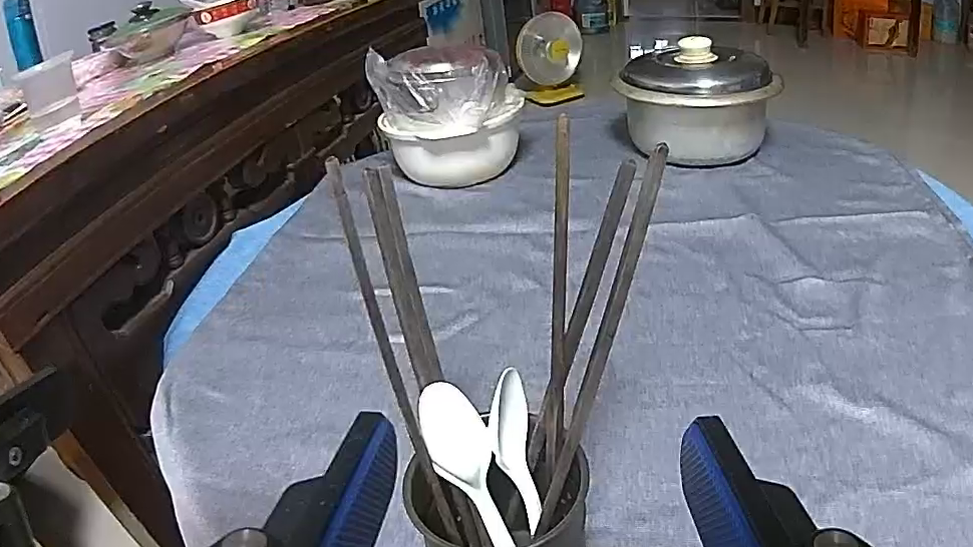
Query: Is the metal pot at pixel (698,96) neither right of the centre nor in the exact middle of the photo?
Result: No.
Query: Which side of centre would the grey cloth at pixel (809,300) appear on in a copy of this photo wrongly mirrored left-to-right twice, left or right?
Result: Right.
